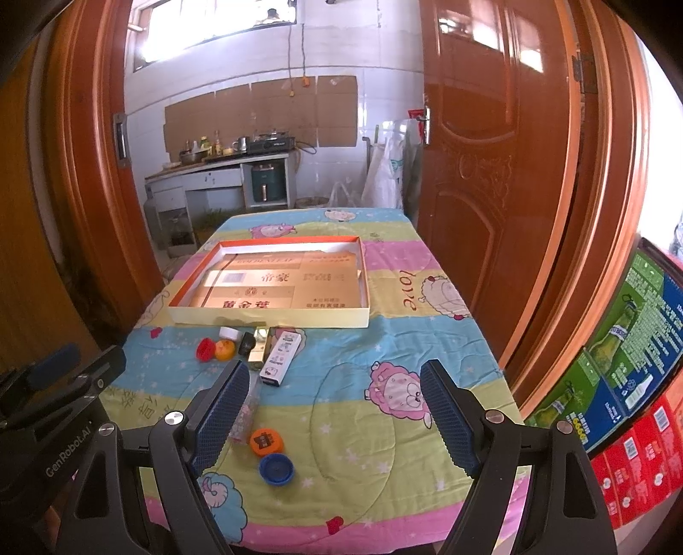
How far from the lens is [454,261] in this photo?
916 millimetres

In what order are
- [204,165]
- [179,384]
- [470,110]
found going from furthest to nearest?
[204,165], [470,110], [179,384]

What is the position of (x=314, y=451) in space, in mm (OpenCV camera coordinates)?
(-21, 148, 213)

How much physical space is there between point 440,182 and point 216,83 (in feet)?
7.00

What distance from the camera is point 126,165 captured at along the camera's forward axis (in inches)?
11.86

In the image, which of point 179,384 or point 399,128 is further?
point 399,128

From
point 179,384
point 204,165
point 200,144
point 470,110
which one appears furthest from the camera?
point 200,144

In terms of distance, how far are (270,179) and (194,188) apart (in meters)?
0.60

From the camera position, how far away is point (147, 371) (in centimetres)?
27.6

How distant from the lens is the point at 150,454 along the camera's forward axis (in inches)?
2.10

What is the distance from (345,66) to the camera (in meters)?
1.60

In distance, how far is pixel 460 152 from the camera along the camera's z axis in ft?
2.44

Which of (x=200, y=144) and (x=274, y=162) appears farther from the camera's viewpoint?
(x=200, y=144)

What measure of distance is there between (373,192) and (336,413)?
5.070 feet

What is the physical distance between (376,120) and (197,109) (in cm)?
161.8

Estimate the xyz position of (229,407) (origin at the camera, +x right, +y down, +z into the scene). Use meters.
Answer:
(-0.041, 0.044, 0.088)

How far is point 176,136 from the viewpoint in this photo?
5.976ft

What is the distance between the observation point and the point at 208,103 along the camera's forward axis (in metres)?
1.70

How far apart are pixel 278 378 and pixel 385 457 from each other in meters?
0.14

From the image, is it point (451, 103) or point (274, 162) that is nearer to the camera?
point (451, 103)

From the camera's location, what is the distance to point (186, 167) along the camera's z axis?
5.140 ft

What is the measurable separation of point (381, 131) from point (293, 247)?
1957mm

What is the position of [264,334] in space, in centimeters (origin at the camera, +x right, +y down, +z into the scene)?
(-9.1, 5.4, 32.4)
